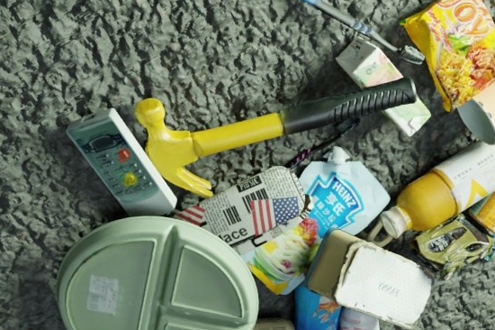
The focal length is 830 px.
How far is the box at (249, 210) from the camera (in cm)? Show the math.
Edges: (179, 219), (287, 167)
True span ≈ 13.6 cm
Span in pixels = √((287 − 179)² + (219 − 167)²) = 120 px
Distance from the camera = focal length × true span ÷ span in pixels = 830 × 13.6 ÷ 120 = 94.1 cm
